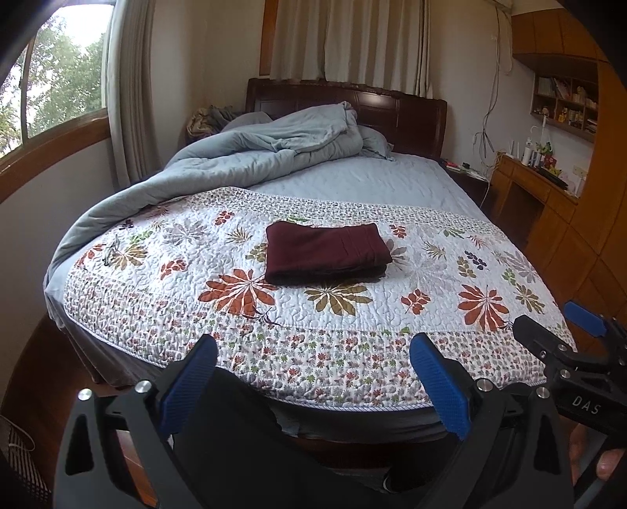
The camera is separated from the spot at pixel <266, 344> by 43.1 cm.
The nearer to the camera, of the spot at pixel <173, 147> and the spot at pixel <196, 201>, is the spot at pixel <196, 201>.
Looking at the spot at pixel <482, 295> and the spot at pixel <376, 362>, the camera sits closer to the spot at pixel <376, 362>.
